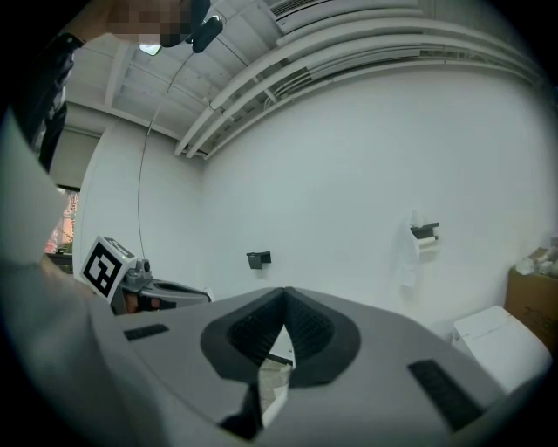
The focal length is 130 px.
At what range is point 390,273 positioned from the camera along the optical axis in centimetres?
62.5

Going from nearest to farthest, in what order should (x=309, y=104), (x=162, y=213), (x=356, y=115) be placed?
(x=356, y=115)
(x=309, y=104)
(x=162, y=213)

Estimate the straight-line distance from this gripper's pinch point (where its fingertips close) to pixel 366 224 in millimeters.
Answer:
817

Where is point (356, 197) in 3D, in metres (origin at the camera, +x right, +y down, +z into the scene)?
(0.471, -0.149, 0.782)

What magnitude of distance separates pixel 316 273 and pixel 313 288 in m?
0.113

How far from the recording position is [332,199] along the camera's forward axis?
86.1 cm

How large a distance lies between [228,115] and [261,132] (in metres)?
0.432

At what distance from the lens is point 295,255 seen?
37.51 inches

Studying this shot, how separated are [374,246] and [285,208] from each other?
68.5 cm

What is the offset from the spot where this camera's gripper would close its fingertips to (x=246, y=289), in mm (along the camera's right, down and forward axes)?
(-351, 608, 1050)

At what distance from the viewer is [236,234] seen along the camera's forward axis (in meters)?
1.294

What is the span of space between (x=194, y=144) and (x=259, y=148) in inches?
40.11

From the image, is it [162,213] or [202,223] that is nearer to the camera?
[162,213]

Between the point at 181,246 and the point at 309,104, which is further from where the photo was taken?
the point at 181,246

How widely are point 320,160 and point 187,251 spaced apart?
1.828m

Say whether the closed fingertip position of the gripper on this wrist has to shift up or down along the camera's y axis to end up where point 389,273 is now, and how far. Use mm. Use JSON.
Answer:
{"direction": "down", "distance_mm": 263}

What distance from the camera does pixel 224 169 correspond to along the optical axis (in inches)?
61.86

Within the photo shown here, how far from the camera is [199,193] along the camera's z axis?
1797 mm

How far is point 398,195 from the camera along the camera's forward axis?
2.120 ft

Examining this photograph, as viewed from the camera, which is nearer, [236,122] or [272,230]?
[272,230]

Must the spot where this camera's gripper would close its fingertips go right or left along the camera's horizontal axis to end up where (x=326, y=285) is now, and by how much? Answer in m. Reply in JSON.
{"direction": "right", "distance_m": 0.298}

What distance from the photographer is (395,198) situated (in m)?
0.656

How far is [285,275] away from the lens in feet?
3.194

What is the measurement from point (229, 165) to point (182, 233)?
3.529ft

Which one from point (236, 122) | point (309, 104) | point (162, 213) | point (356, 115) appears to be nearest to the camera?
point (356, 115)

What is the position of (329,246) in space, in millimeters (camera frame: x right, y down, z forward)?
(303, 172, 837)

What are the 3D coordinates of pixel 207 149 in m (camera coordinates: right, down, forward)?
(-1.270, -1.196, 1.876)
